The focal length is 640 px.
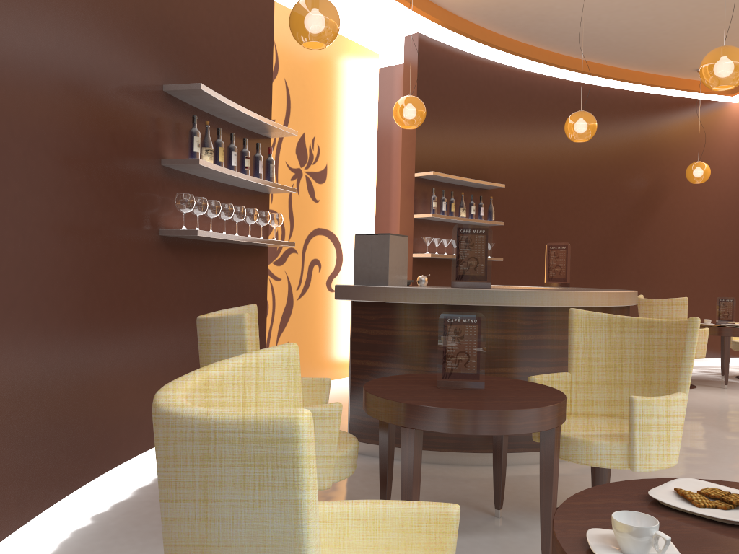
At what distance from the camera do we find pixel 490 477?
375 cm

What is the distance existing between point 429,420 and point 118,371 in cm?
188

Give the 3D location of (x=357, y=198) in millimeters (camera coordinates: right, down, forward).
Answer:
(-137, -906, 7338)

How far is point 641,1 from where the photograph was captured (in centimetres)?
647

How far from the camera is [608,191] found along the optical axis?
28.5 ft

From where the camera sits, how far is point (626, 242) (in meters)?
8.81

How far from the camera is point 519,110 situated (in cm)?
802

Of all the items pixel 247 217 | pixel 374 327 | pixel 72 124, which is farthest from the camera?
pixel 247 217

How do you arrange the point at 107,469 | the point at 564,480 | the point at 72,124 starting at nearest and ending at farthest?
1. the point at 72,124
2. the point at 107,469
3. the point at 564,480

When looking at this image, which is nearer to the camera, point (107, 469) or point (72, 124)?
point (72, 124)

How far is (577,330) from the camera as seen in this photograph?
3419mm

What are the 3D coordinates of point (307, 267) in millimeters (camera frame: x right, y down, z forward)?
(-650, -94, 6663)

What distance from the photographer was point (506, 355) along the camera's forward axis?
3.95 meters

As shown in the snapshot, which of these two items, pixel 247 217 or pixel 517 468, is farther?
pixel 247 217

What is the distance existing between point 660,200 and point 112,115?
25.7 ft

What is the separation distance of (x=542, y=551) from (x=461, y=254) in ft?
6.62

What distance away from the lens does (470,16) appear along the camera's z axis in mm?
6950

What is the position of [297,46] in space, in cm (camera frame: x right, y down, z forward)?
(-73, -233, 648)

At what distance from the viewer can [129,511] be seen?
3.08 meters

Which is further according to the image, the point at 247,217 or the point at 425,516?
the point at 247,217

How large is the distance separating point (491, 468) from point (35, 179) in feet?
9.66

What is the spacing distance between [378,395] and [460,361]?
439 mm

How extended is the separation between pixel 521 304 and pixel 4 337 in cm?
275
